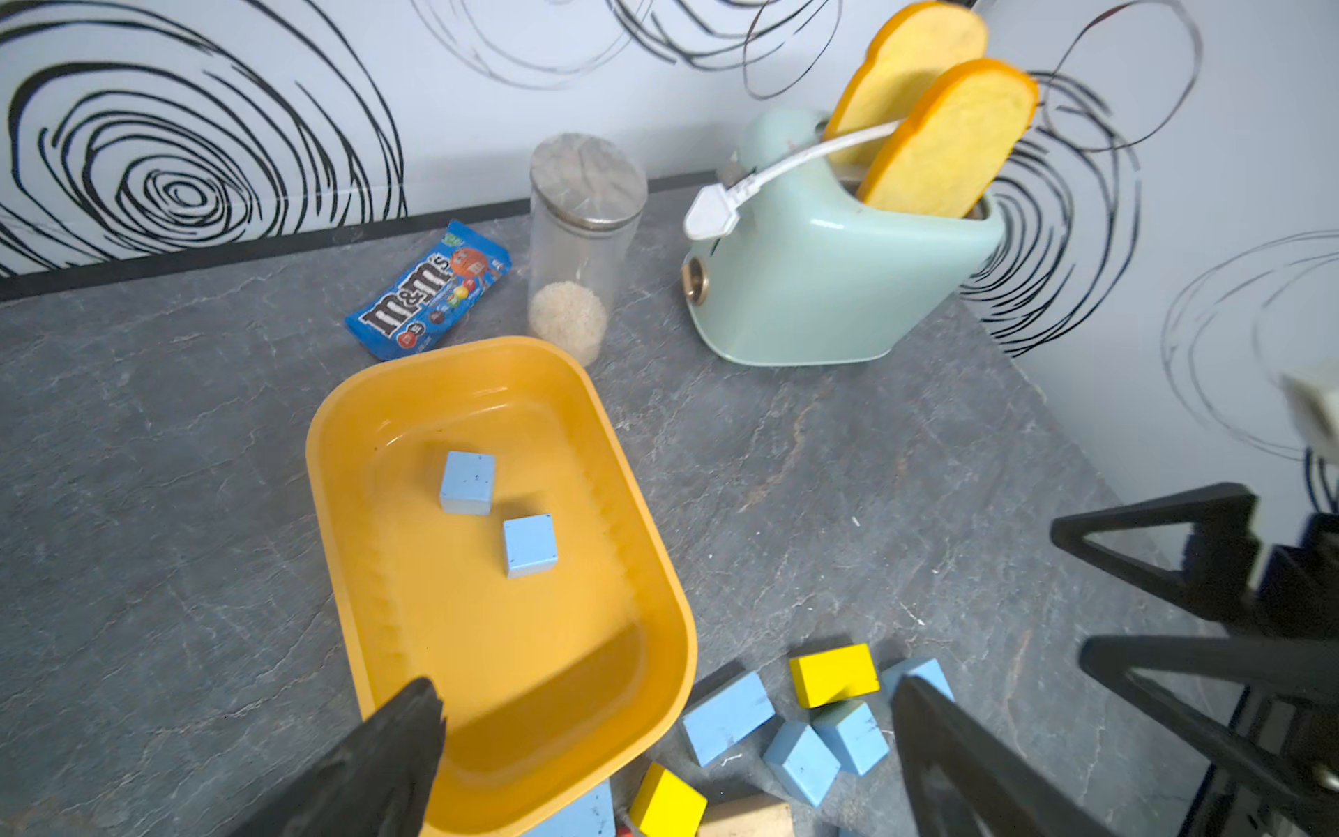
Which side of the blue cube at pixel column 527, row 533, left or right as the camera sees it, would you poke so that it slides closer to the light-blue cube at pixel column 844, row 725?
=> left
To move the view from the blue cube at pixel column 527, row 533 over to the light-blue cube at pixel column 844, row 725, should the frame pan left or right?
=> right
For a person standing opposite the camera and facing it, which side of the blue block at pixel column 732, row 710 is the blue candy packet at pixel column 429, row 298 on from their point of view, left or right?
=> right
